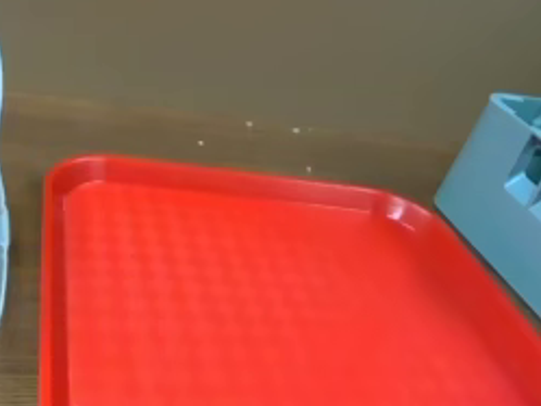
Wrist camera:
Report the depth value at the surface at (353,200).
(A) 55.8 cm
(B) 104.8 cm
A
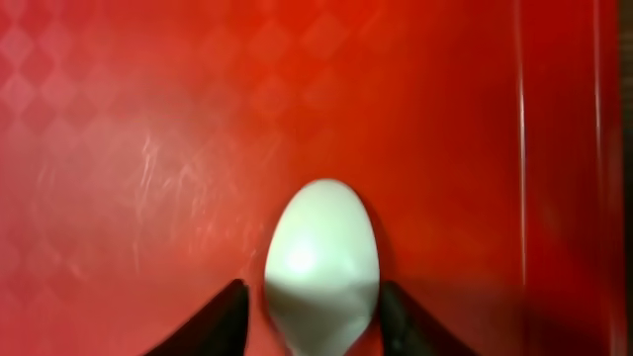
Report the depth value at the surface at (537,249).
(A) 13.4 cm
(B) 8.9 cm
B
